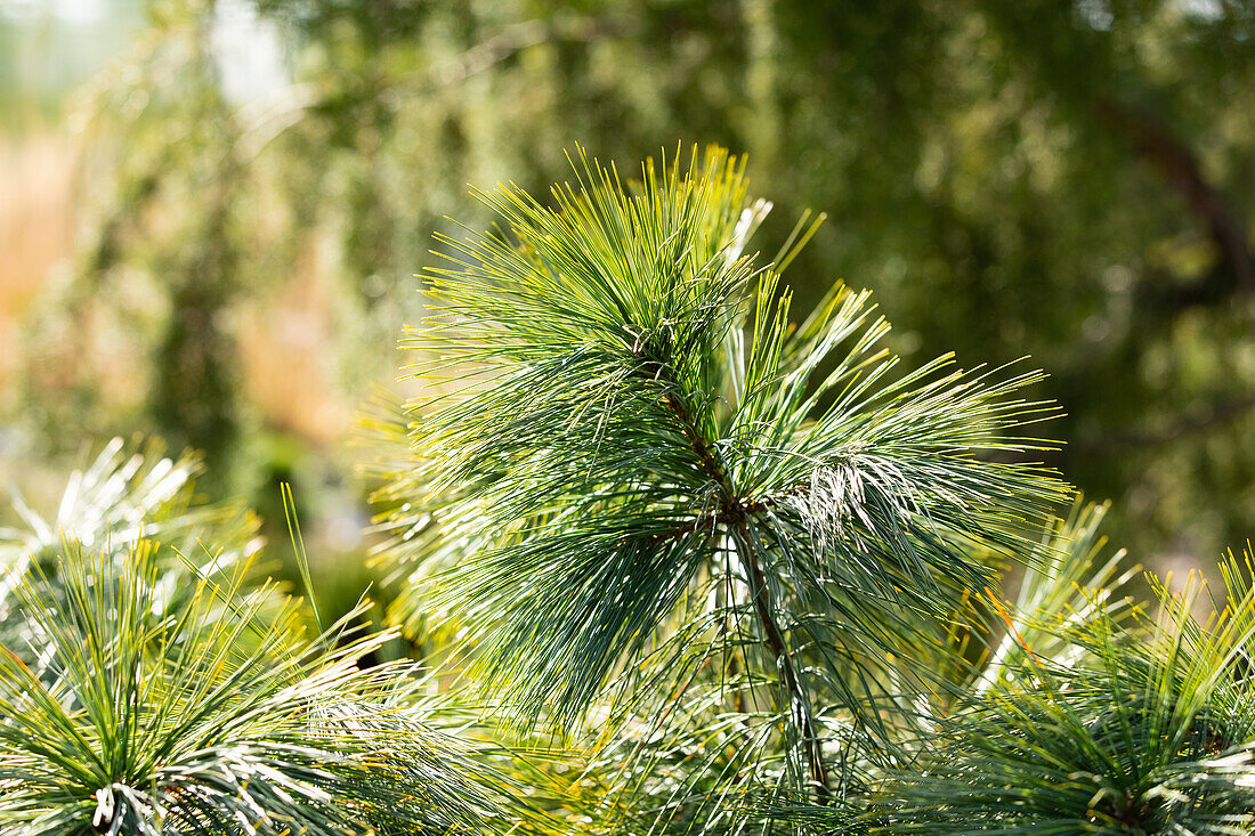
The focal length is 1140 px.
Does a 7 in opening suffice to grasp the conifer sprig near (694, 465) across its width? Nope.
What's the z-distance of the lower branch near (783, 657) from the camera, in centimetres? About 45.8 cm from the camera.
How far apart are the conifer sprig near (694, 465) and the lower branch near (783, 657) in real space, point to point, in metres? Looks like 0.085 m.
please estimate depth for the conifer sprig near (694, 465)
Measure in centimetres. Somewhere near 47.6 cm.
